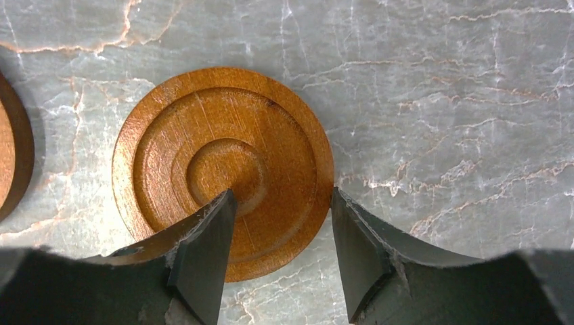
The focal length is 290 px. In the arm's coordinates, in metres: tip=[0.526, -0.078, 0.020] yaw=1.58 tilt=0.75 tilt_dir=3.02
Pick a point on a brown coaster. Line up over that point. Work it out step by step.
Brown coaster: at (222, 131)
Spot straight below the gripper: (281, 194)
Error right in the image ≈ -0.030 m
Error up in the image ≈ 0.033 m
Image right, in the arm's axes = (cos(yaw), sin(yaw)) = (cos(1.58), sin(1.58)) = (-0.009, 1.000)
Image up, in the arm's axes = (-sin(yaw), cos(yaw)) = (-1.000, -0.009)
Move = error right · image right + error up · image up = -0.030 · (-0.009, 1.000) + 0.033 · (-1.000, -0.009) = (-0.033, -0.030) m
Target = tip + move = (0.526, -0.078) + (-0.033, -0.030) = (0.493, -0.108) m
Length of the move = √((-0.033)² + (-0.030)²) = 0.045 m
Lined up to begin with (within 0.02 m)? 0.045 ≥ 0.02, so no
